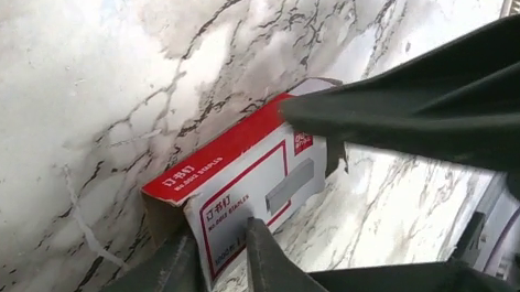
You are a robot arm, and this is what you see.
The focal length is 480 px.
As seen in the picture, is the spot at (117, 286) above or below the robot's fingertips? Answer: Below
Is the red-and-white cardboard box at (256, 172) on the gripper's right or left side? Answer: Right
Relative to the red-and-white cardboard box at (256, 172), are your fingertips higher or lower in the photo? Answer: Lower
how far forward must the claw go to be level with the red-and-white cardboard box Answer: About 0.011 metres
